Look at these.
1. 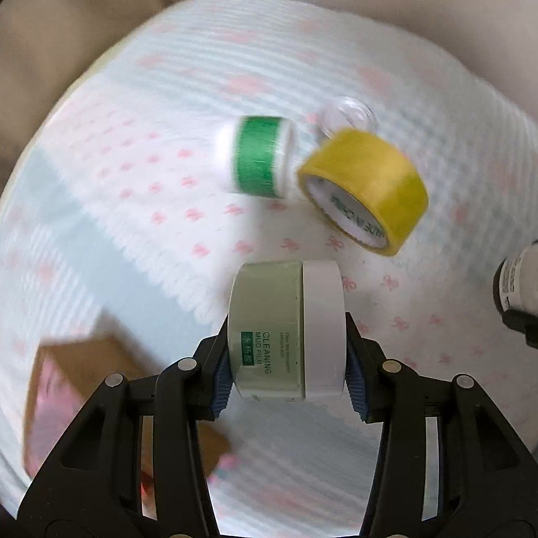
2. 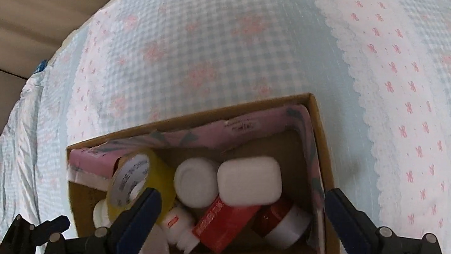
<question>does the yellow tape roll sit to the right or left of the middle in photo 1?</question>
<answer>right</answer>
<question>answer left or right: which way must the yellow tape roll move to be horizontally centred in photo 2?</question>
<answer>right</answer>
